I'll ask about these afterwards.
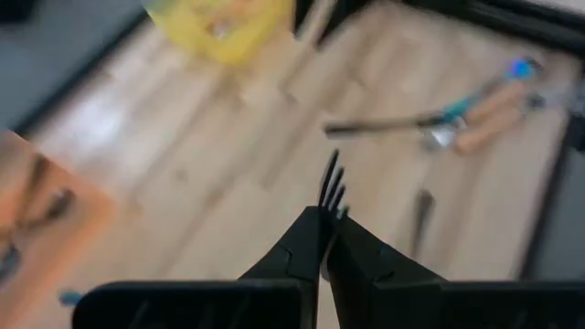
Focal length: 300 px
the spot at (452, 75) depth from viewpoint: 47.8 cm.
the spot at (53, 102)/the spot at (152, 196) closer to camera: The spot at (152, 196).
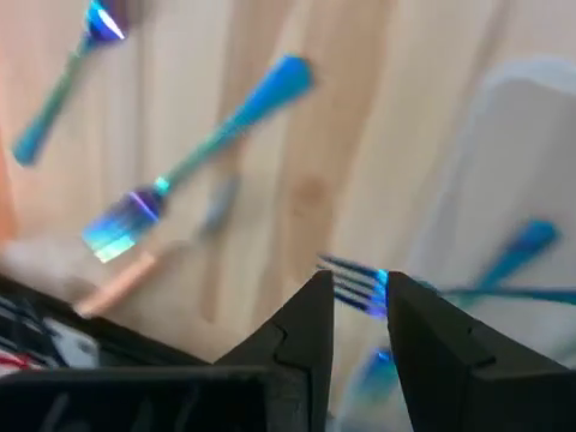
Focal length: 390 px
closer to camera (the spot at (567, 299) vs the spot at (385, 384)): The spot at (567, 299).
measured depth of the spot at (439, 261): 22.7 cm.
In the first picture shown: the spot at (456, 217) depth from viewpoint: 38.5 cm.
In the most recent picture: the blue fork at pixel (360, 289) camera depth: 25.6 cm.
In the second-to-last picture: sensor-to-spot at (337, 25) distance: 28.7 cm.
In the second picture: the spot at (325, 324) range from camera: 7.6 cm.
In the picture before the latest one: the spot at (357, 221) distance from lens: 39.4 cm.
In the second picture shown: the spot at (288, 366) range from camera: 5.8 cm.
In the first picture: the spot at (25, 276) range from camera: 39.6 cm.
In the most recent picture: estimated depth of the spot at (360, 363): 28.0 cm.
